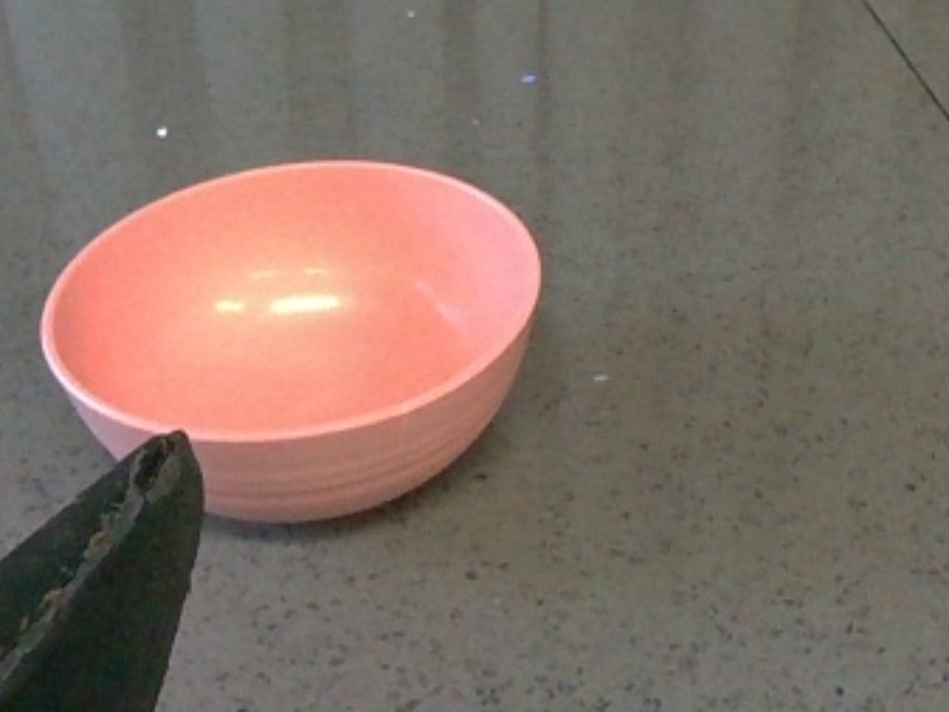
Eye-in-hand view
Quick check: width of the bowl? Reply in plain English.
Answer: 4.8 in wide.
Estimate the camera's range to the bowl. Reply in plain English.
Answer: The camera is 14.8 in from the bowl.
